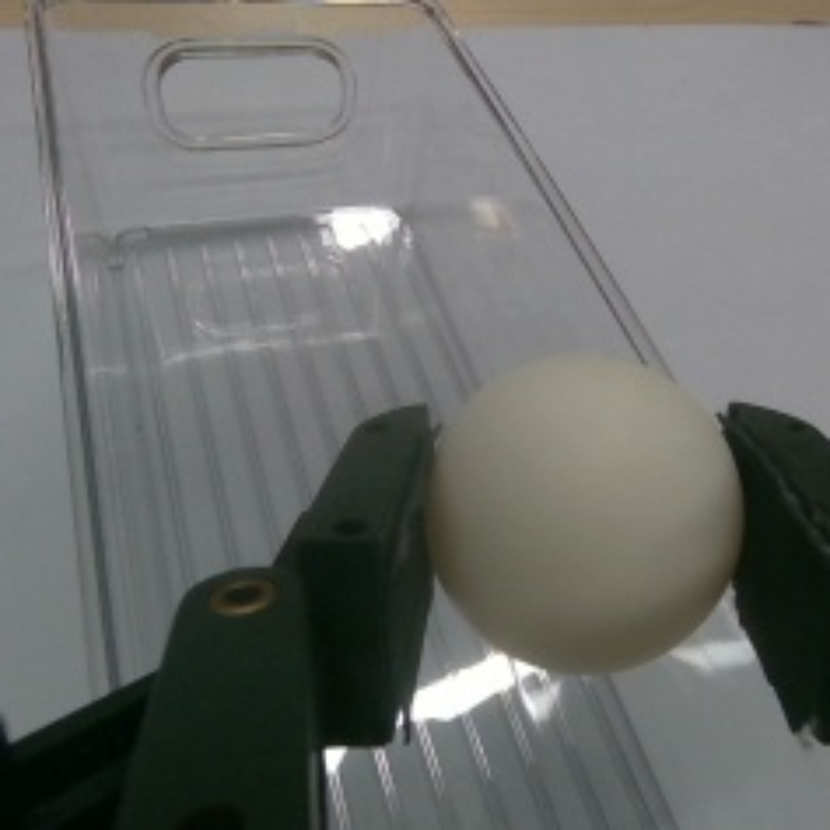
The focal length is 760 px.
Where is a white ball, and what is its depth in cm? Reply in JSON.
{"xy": [583, 488], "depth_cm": 6.9}
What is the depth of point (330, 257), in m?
0.24
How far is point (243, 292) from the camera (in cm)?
22.8
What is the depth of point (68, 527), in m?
0.18
